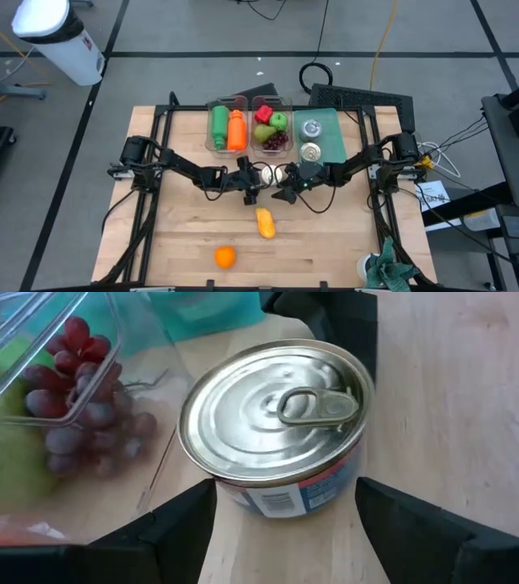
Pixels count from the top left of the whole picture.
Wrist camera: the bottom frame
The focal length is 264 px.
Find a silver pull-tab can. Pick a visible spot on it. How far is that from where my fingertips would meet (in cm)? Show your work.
Where the fingertips would meet: pixel (285, 486), depth ≈ 11.0 cm
Silver pull-tab can: pixel (280, 425), depth ≈ 11.1 cm
Forward = object depth - fingertip depth = 11.1 - 11.0 = 0.1 cm
Right of the fingertips ≈ -0.2 cm
Down from the fingertips ≈ -2.6 cm
Straight-line distance = √(forward² + right² + down²) = √(0.1² + (-0.2)² + (-2.6)²) = 2.6 cm
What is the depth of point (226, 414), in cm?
12.1
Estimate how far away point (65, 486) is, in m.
0.19
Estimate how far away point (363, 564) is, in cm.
11.4
